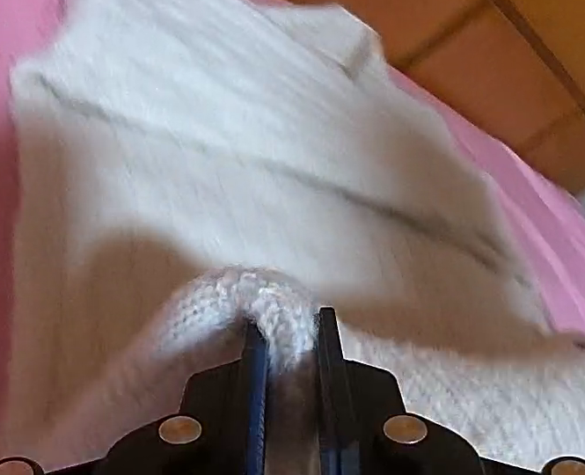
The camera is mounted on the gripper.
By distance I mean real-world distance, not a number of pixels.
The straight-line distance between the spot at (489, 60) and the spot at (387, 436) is 767 mm.
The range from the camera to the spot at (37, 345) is 171 mm.
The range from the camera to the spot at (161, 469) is 71 mm.
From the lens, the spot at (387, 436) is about 80 mm away.
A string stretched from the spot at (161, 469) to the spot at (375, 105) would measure 371 mm.
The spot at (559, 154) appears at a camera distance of 1038 mm.
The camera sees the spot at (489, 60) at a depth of 737 mm.
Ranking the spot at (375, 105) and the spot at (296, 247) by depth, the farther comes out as the spot at (375, 105).
